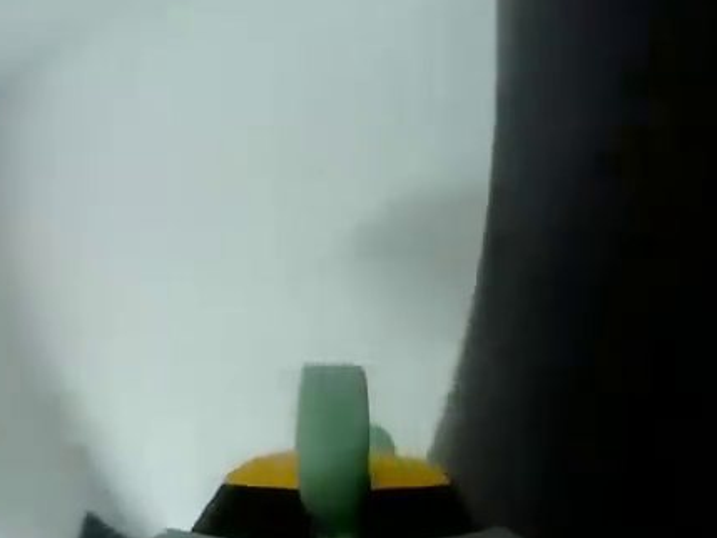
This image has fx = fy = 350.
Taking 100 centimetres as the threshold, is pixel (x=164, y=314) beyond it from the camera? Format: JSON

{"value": false}

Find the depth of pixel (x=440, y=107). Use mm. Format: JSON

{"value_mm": 508}

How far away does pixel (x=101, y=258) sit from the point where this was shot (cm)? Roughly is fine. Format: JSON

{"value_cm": 74}

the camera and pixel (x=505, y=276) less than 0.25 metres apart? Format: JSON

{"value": false}

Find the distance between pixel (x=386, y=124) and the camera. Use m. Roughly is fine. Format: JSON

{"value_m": 0.53}

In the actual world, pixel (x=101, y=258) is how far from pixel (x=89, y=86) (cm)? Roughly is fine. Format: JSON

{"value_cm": 45}

